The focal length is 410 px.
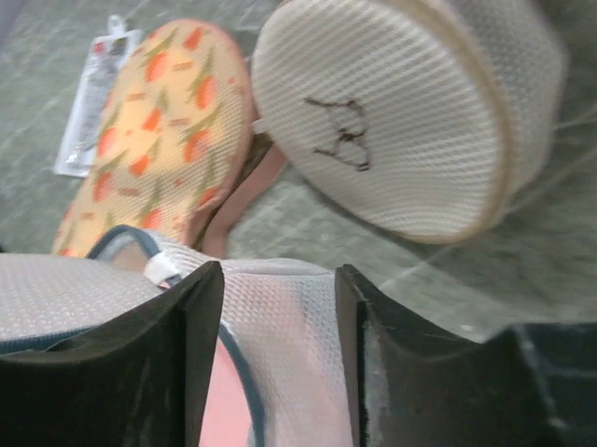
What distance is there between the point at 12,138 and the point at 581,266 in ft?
2.072

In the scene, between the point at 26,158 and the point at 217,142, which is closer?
the point at 217,142

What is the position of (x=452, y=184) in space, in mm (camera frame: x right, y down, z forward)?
(77, -19, 201)

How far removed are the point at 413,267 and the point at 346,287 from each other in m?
0.173

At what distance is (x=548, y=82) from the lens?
19.0 cm

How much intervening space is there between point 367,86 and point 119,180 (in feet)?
0.815

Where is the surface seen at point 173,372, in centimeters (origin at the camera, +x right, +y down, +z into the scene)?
(-2.8, 3.3, 8.8)

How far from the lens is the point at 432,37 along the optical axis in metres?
0.160

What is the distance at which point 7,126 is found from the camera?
53.6 centimetres

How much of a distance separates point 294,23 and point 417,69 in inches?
2.56

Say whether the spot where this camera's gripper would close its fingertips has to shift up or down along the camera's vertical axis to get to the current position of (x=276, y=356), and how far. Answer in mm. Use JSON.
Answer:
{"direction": "down", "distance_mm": 38}

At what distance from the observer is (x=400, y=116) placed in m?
0.194

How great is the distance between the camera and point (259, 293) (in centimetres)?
17.5

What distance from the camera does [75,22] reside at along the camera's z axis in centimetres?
51.7

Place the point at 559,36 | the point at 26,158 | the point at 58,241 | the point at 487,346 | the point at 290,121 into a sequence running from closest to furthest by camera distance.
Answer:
1. the point at 487,346
2. the point at 290,121
3. the point at 559,36
4. the point at 58,241
5. the point at 26,158

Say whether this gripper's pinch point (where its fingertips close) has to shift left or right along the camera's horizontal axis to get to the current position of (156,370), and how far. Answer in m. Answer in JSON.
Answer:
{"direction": "left", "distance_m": 0.021}

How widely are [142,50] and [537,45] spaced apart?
33.0 centimetres

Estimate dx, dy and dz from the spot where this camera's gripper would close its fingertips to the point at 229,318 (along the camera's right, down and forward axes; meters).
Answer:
(-0.022, 0.022, 0.021)

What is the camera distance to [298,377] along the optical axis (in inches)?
6.78

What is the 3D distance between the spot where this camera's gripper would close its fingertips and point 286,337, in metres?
0.039

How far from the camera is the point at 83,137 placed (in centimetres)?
45.4

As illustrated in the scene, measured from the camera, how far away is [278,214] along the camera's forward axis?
333 mm

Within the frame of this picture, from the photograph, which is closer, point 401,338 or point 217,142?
point 401,338

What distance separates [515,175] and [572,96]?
0.120 metres

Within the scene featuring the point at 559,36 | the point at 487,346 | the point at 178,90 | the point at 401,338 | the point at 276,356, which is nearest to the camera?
the point at 487,346

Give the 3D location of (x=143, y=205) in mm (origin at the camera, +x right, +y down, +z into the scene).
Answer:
(-131, -15, 340)
